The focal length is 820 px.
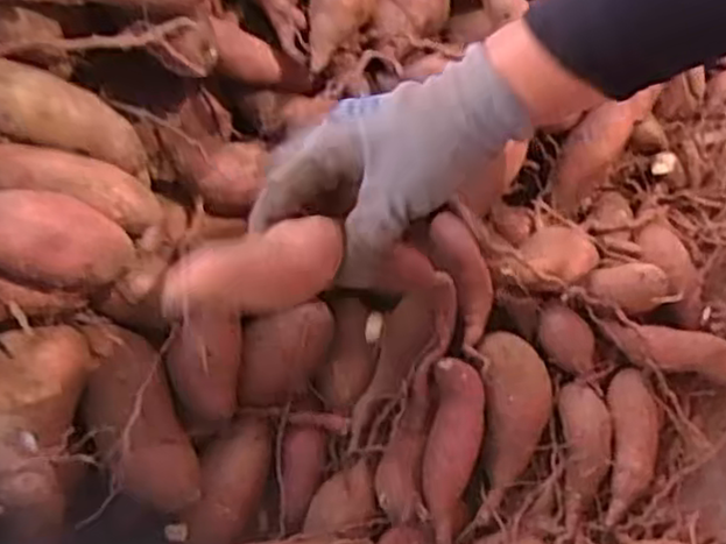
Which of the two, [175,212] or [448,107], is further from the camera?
[175,212]

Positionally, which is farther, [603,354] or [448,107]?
[603,354]

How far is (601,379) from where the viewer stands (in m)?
0.609

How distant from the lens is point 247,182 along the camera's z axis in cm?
61.4

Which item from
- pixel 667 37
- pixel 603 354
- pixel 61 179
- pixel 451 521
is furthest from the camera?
pixel 603 354

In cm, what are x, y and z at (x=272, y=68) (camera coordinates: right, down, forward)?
(-6.6, -15.2, 64.9)

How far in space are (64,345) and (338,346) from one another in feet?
0.606

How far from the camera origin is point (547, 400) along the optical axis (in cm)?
59.2

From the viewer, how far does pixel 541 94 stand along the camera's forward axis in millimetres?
425

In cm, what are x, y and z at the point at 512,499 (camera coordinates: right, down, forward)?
(10.9, 16.6, 58.0)

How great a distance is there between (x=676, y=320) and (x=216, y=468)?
1.188 feet

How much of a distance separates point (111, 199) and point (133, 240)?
2.6cm

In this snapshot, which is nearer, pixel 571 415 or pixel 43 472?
pixel 43 472

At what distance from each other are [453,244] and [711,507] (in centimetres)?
27.4

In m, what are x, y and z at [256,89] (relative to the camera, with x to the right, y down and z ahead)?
(-0.078, -0.138, 0.657)

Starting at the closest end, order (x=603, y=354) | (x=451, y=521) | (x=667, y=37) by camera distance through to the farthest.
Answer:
(x=667, y=37) < (x=451, y=521) < (x=603, y=354)

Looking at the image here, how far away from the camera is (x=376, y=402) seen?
0.588 m

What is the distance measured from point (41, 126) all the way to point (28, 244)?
0.079 m

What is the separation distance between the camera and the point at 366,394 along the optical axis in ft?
1.952

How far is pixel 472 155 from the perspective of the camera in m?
0.434

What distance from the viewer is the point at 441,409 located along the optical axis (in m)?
0.584

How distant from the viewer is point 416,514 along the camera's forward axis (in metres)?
0.559

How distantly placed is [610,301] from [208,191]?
306 mm
